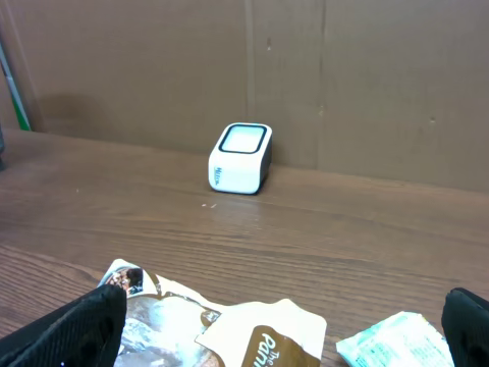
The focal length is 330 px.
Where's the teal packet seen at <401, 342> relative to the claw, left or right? Right.
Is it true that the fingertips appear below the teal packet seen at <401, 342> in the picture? No.
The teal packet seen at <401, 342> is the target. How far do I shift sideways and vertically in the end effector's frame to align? 9.2 centimeters to the right / 15.4 centimeters down.
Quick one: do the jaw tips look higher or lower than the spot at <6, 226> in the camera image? Lower.
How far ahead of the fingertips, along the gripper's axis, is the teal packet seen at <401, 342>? About 11.5 centimeters.
